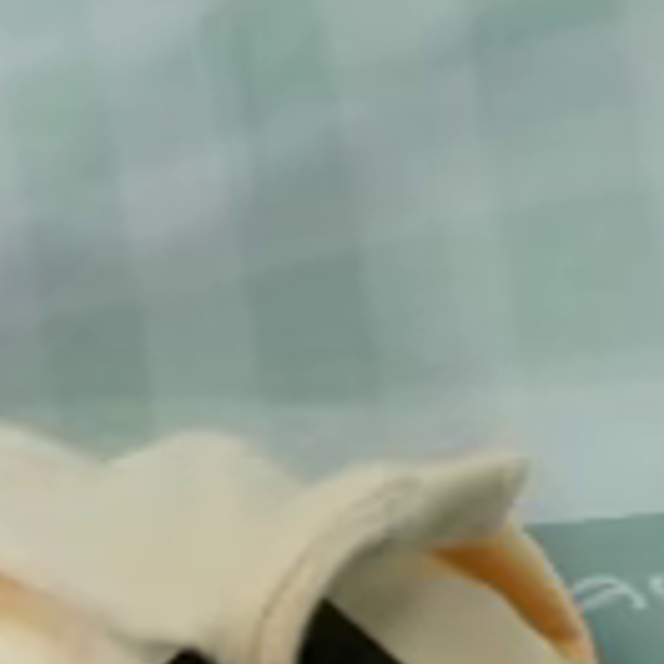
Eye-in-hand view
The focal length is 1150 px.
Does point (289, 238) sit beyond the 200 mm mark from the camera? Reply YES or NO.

YES

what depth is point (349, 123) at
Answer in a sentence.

Relative to the camera, point (349, 123) sits at a depth of 321 mm.

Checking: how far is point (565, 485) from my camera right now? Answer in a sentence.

Point (565, 485) is at a depth of 292 mm.

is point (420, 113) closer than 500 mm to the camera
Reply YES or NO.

YES

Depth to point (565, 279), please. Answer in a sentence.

The distance between the camera and point (565, 279) comes out to 293 mm.

